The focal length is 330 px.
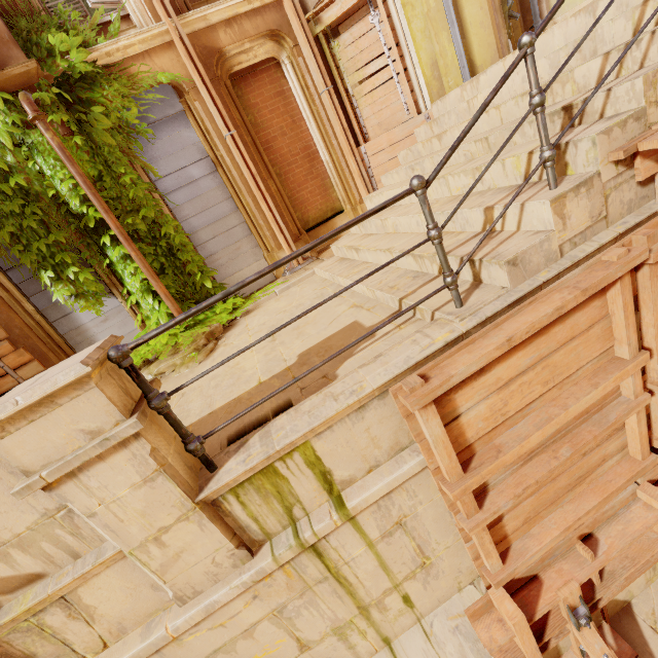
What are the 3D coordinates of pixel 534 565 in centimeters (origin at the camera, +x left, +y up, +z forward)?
(-180, -208, 289)

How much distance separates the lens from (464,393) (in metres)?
2.30

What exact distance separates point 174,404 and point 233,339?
56.1 inches

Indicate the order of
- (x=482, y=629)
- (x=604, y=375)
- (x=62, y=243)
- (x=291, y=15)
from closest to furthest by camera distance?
(x=604, y=375), (x=482, y=629), (x=62, y=243), (x=291, y=15)

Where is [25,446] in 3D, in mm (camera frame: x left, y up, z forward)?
(1544, -598, 1672)

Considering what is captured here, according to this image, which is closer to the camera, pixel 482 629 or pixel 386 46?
pixel 482 629

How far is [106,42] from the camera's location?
17.4 feet

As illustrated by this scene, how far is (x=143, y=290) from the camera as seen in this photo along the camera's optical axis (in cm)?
599

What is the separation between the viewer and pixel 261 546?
233cm

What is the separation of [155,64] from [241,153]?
1.88 meters

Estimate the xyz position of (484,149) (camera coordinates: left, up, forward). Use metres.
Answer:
(-1.77, 2.04, 3.74)

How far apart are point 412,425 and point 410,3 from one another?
7.39 m

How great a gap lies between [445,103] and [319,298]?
4.19m

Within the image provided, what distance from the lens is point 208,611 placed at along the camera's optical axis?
2.17 metres

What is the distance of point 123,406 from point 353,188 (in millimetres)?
6937

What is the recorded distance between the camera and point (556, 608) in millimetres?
2975

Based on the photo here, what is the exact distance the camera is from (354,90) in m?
6.82

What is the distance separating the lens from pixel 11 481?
1791 millimetres

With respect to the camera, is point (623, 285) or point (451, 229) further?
point (451, 229)

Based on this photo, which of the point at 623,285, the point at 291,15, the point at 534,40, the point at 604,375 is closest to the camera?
the point at 534,40

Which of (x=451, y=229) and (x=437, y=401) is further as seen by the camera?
(x=451, y=229)

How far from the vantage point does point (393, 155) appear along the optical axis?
702 cm

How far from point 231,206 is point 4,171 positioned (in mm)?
3487
